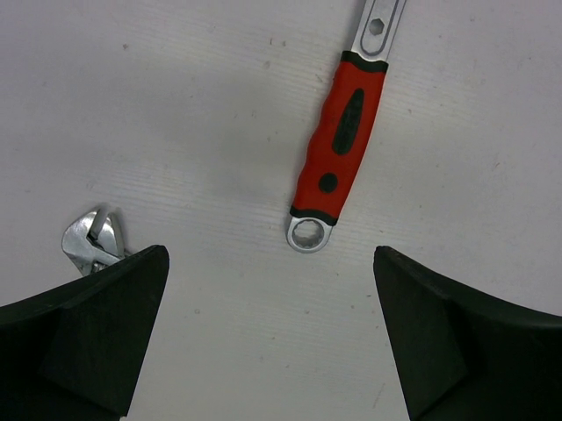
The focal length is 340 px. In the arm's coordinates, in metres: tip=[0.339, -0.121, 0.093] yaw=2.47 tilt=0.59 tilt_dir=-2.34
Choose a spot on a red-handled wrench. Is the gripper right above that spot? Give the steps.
Red-handled wrench: pixel (340, 138)
Spot straight below the gripper: (267, 199)
Error right in the picture ~ 0.045 m
Error up in the picture ~ 0.042 m
Picture right, in the arm's axes = (cos(yaw), sin(yaw)) = (cos(2.47), sin(2.47)) = (-0.783, 0.622)
Picture up, in the arm's axes = (-sin(yaw), cos(yaw)) = (-0.622, -0.783)
Move = error right * picture right + error up * picture up = 0.045 * (-0.783, 0.622) + 0.042 * (-0.622, -0.783) = (-0.061, -0.005) m
Goal = tip + move = (0.339, -0.121) + (-0.061, -0.005) = (0.278, -0.126) m
Length of the move = sqrt((-0.061)**2 + (-0.005)**2) = 0.061 m
Lined up (within 0.02 m)? 0.061 >= 0.02, so no
